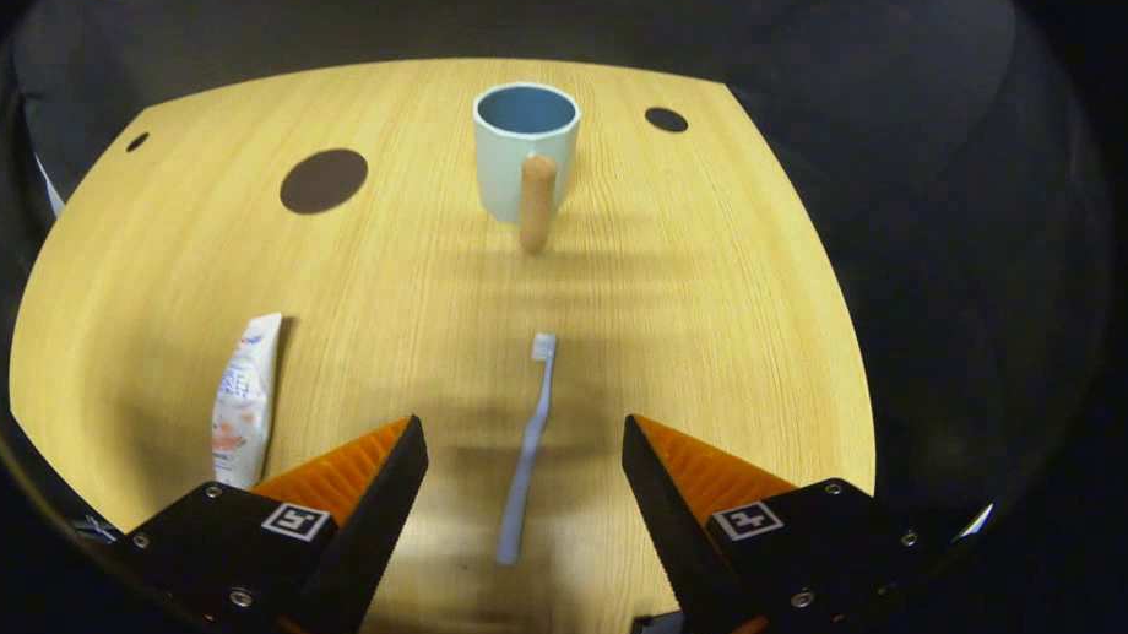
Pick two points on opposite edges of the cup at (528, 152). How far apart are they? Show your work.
True size ≈ 6.8 cm
Endpoints: (476, 152), (573, 152)
Size in the image = 573 - 476 = 97 px
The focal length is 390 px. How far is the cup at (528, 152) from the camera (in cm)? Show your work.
Depth = focal length × true size / size in the image = 390 × 6.8 / 97 = 27.3 cm
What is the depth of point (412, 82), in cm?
45.2
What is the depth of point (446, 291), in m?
0.279
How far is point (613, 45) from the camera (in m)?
0.444
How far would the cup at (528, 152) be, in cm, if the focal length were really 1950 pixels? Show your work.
Depth = focal length × true size / size in the image = 1950 × 6.8 / 97 = 136.7 cm
